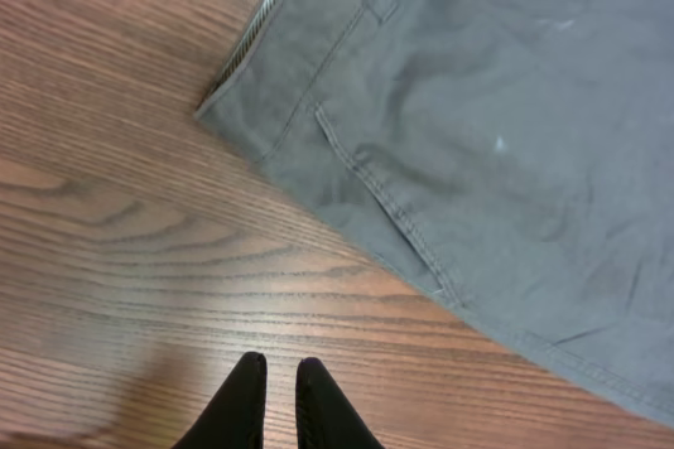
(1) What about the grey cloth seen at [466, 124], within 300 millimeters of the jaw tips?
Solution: Yes
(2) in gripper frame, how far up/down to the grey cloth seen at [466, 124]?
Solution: Up by 22 millimeters
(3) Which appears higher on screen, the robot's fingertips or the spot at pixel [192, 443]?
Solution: The robot's fingertips
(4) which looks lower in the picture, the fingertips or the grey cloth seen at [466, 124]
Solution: The fingertips
